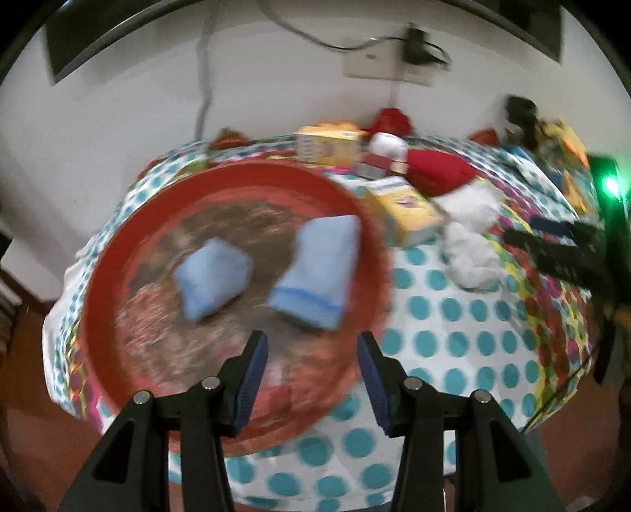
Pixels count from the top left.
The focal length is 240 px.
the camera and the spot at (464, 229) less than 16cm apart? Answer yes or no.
no
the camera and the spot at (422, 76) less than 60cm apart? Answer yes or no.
yes
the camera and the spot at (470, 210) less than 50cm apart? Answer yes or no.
yes
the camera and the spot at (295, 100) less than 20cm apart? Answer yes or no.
no
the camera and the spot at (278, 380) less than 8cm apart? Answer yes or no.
no
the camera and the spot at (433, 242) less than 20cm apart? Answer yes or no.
no
